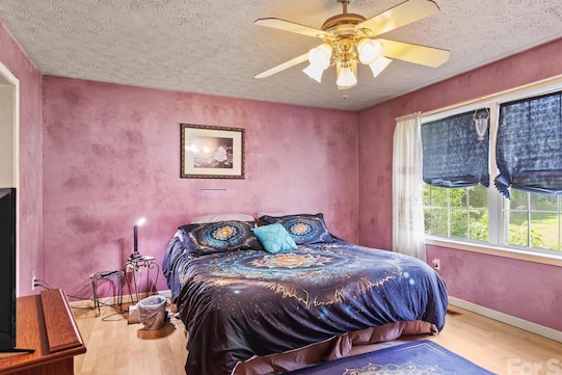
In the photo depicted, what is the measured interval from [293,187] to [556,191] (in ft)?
8.90

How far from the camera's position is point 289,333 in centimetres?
204

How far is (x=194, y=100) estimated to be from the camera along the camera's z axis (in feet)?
12.9

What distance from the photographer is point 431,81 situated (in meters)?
3.57

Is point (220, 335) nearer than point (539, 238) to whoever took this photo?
Yes

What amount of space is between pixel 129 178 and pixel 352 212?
9.79ft

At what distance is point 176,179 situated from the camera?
12.6ft

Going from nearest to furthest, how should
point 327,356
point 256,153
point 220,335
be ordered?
point 220,335 < point 327,356 < point 256,153

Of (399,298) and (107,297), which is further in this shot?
(107,297)

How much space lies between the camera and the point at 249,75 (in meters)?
3.35

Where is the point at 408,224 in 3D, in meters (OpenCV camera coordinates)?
(1.47, 0.43, 3.79)

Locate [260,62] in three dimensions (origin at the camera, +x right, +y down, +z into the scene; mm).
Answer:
(-187, -1122, 3031)

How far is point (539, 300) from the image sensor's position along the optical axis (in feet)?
8.79

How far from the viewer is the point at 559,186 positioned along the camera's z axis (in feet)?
8.53

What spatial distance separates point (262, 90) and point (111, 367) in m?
3.00

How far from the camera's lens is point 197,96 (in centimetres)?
395

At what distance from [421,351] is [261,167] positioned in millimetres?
2701

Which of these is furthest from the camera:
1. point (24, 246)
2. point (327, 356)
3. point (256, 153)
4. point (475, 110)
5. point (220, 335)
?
point (256, 153)

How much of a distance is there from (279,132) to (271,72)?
2.04m

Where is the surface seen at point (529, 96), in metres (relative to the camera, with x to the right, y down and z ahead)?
(2.08, -0.76, 2.80)

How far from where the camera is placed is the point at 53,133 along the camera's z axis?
334 centimetres

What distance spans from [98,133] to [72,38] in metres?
1.16

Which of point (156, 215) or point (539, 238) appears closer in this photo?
point (539, 238)
